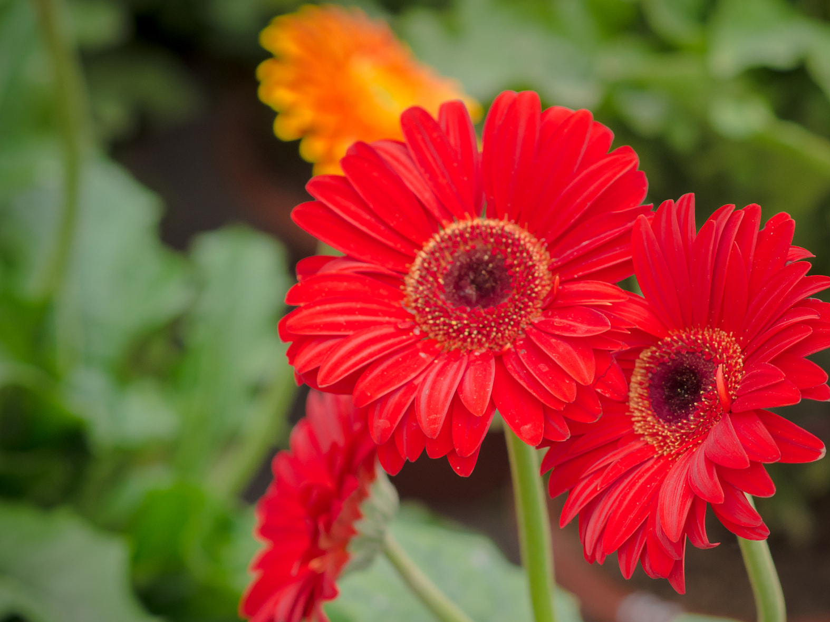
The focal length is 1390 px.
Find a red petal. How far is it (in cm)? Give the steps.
Position in the image: (510, 152)
Edges: (502, 217), (516, 94)
Size in the image = sqrt((516 - 502)^2 + (217 - 94)^2) = 124 px
True size ≈ 2.9 cm
Depth = focal length * true size / size in the image = 1390 * 2.9 / 124 = 32.5 cm
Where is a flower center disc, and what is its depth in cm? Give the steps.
Position in the image: (479, 284)
Edges: (414, 313), (547, 252)
Size in the image = sqrt((547 - 414)^2 + (313 - 252)^2) = 146 px
True size ≈ 3.4 cm
Depth = focal length * true size / size in the image = 1390 * 3.4 / 146 = 32.4 cm
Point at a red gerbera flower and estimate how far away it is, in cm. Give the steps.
Position in the image: (699, 389)
Edges: (624, 573), (780, 214)
Size in the image = sqrt((780 - 624)^2 + (573 - 214)^2) = 391 px
True size ≈ 8.6 cm
Depth = focal length * true size / size in the image = 1390 * 8.6 / 391 = 30.6 cm
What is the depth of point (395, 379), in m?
0.312
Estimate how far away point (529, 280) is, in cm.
32.4
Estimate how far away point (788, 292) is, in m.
0.297
